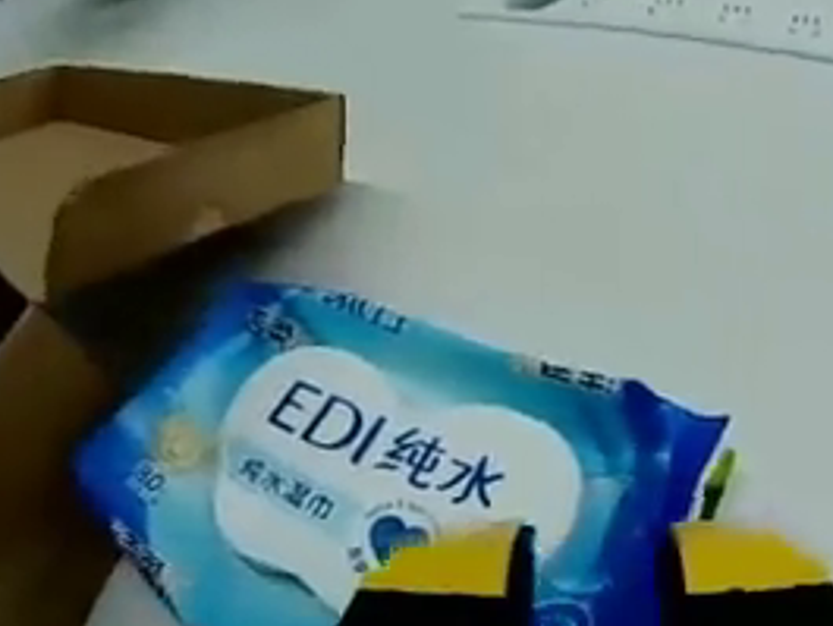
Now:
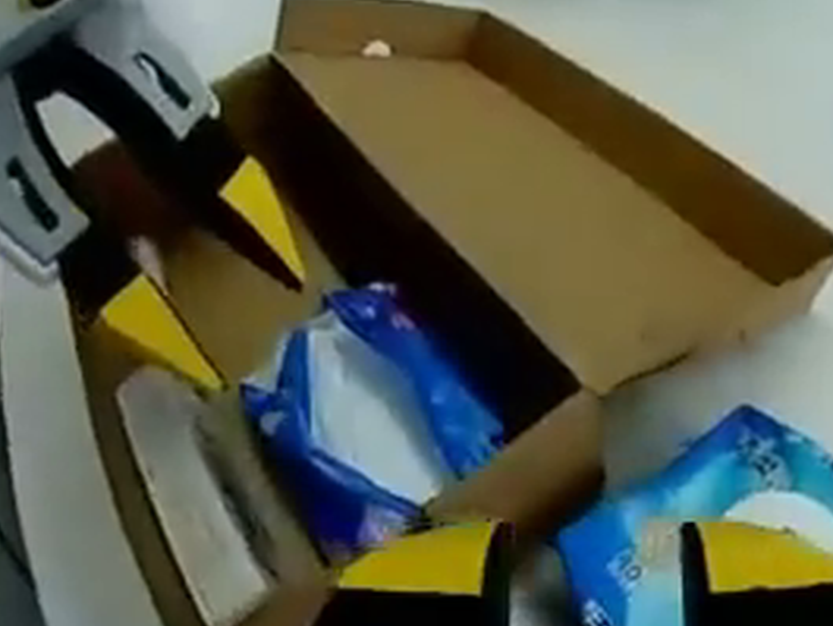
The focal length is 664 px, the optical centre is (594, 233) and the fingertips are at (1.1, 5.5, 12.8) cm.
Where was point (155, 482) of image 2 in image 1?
out of view
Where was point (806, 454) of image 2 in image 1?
[308, 301]
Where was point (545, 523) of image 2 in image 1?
[60, 460]
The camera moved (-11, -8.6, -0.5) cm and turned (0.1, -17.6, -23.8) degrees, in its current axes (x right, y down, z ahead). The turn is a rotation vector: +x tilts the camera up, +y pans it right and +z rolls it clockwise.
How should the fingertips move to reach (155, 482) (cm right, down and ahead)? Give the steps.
Match in image 1: out of view, so can't triangulate
Depth ≈ 19.2 cm
Right of the camera ≈ -16.1 cm
Down from the camera ≈ 9.2 cm
From the fingertips = (right, down, depth) − fingertips = (-16.1, 9.2, 19.2) − (1.1, 5.5, 12.8) = (-17.2, 3.7, 6.4) cm
If I closed now, would that point be between the fingertips? no
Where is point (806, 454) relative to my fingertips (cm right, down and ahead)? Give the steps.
Match in image 1: (308, 301)
Lens distortion: too large to triangulate
Depth ≈ 22.9 cm
Right of the camera ≈ 7.9 cm
Down from the camera ≈ 8.3 cm
From the fingertips = (right, down, depth) − fingertips = (7.9, 8.3, 22.9) − (1.1, 5.5, 12.8) = (6.8, 2.8, 10.1) cm
If I closed now, would that point be between the fingertips? no
